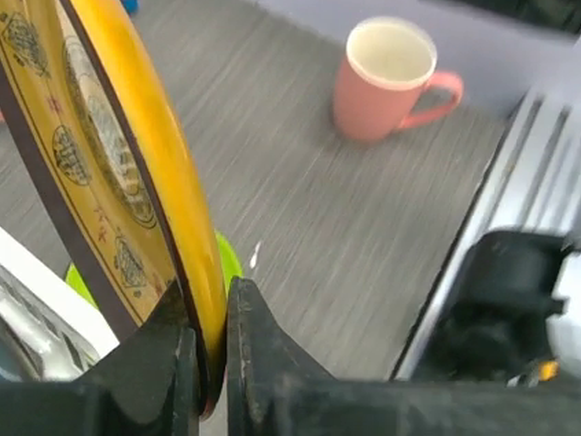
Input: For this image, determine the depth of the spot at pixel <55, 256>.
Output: Approximately 51.4 centimeters.
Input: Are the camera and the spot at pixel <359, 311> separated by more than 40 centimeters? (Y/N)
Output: Y.
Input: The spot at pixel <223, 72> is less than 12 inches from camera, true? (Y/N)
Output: N.
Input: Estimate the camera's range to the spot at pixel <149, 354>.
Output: Roughly 9.2 centimeters.
